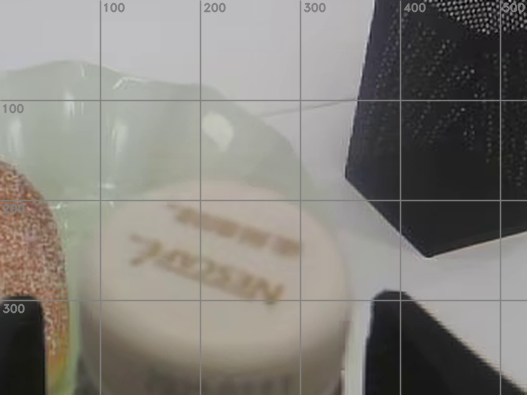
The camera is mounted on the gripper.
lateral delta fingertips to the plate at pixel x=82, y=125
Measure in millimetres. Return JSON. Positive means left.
{"left_mm": 57}
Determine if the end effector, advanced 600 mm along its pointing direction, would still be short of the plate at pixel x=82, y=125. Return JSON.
{"result": false}
